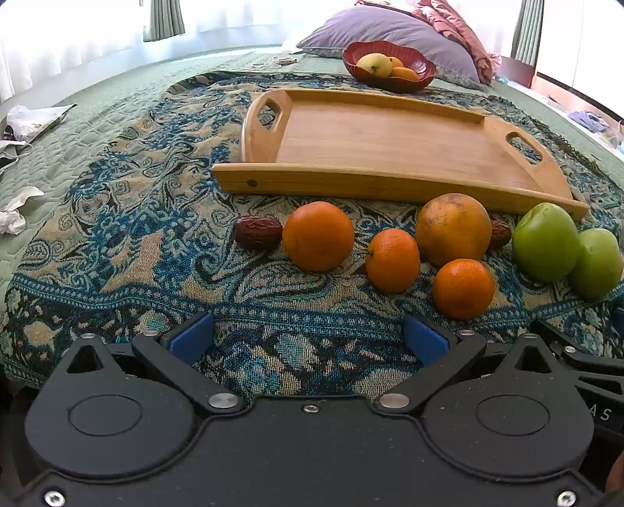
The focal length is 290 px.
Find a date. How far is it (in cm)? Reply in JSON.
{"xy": [258, 233], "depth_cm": 16.6}
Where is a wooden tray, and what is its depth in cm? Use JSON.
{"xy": [382, 132], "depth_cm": 31.3}
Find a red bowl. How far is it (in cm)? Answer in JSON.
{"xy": [389, 76], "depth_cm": 53.7}
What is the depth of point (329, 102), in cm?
38.6
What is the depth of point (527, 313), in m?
0.147
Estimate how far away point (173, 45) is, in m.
1.345
